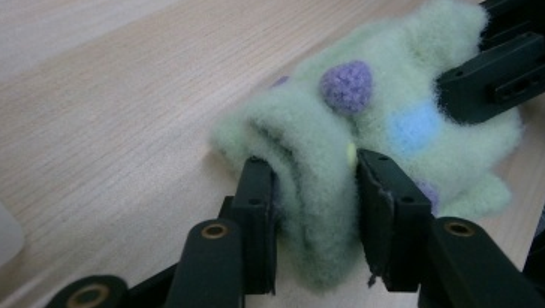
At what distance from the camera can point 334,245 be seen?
0.289ft

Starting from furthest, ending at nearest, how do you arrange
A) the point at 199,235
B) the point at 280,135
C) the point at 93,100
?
1. the point at 93,100
2. the point at 280,135
3. the point at 199,235

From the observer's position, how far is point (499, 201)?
0.119 metres

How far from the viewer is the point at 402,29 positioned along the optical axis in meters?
0.129

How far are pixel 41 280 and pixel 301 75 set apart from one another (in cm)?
10.2

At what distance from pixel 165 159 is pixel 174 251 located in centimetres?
3.1

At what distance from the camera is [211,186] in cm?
11.3

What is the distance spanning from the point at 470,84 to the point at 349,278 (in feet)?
0.284

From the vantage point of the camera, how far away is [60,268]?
9.1cm

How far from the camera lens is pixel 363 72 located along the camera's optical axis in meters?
0.113

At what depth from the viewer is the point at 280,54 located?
147 millimetres

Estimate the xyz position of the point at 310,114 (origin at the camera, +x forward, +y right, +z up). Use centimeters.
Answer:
(9.1, 1.1, 1.1)

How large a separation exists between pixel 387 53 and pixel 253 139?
0.222 feet

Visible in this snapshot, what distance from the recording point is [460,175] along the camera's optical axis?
11.8 centimetres

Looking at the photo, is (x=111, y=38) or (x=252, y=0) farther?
(x=252, y=0)

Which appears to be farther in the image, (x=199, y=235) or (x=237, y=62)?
(x=237, y=62)

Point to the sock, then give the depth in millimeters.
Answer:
(363, 139), 115 millimeters

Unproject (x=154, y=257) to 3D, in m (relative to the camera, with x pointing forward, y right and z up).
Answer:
(0.099, -0.035, -0.031)
